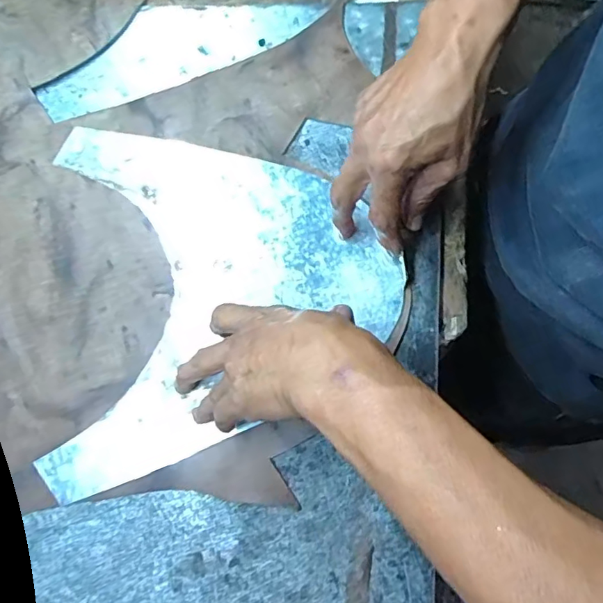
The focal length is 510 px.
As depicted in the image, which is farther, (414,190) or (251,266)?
(251,266)

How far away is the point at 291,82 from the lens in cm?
45.1

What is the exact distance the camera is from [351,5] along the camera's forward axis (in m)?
0.457

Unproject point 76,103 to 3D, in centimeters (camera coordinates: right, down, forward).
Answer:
(-20.4, -18.0, 46.9)

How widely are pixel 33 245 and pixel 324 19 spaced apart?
322 mm

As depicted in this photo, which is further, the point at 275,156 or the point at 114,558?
the point at 275,156

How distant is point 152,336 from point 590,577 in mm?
330

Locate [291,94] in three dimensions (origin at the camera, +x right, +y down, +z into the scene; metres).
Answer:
(-0.009, -0.182, 0.449)

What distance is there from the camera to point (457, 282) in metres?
0.410

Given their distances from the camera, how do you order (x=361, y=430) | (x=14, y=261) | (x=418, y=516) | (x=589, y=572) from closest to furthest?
(x=589, y=572), (x=418, y=516), (x=361, y=430), (x=14, y=261)

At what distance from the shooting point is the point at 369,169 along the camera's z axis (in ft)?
1.091

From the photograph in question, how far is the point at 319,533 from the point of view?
376 millimetres

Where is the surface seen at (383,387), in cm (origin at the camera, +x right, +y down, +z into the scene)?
(4.0, 4.1, 24.6)

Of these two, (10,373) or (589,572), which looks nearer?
(589,572)

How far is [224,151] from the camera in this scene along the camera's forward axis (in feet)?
1.459

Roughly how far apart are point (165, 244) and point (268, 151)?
0.118m

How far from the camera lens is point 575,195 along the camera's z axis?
295mm

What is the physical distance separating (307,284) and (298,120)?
0.483 ft

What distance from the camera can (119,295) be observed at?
1.388 feet

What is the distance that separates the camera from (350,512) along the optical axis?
37.7 centimetres

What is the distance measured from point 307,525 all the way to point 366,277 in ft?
0.629

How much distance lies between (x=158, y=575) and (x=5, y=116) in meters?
0.409

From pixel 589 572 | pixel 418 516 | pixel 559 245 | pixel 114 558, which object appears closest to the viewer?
pixel 589 572
